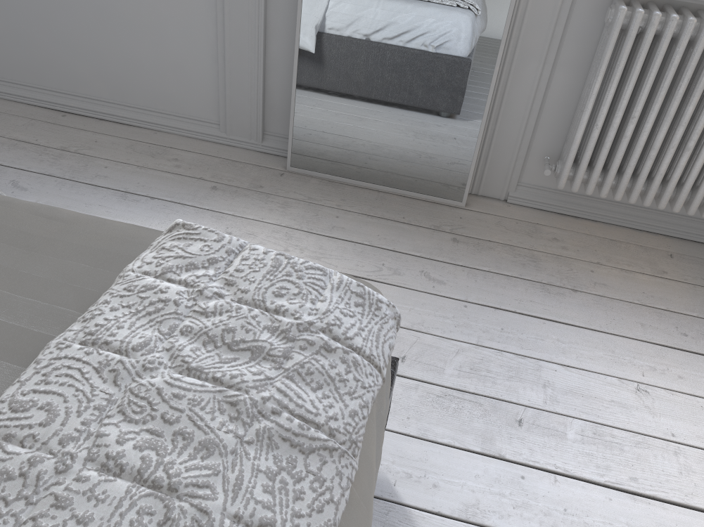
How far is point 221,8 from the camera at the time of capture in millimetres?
2140

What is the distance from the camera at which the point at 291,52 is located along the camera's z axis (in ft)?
7.18

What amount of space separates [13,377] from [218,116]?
1811mm

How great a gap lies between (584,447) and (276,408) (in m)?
1.00

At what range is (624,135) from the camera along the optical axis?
77.3 inches

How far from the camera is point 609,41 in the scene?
1.82m

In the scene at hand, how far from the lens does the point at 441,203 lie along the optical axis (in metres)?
2.24

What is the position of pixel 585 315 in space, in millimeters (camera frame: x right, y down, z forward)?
(679, 152, 1813)

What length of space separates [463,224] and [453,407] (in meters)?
0.82

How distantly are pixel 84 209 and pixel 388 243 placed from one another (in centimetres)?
97

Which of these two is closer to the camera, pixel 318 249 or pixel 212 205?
pixel 318 249

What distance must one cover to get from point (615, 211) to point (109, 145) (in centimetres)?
187

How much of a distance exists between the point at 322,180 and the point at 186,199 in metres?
0.49

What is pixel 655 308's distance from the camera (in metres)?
1.88

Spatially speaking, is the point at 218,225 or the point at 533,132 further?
the point at 533,132

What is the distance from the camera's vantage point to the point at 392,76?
2051mm

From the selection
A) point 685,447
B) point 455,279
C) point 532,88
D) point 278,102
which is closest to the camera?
point 685,447

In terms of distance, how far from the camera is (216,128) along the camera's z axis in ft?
7.95

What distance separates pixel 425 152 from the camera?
216 centimetres

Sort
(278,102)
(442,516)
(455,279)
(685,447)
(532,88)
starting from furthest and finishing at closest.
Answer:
(278,102) > (532,88) > (455,279) > (685,447) > (442,516)

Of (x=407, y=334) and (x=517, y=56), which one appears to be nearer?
(x=407, y=334)

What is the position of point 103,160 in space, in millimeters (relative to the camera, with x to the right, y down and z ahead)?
(-890, -369, 2235)

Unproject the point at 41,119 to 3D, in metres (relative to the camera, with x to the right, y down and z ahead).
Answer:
(-1.21, -0.57, 2.44)
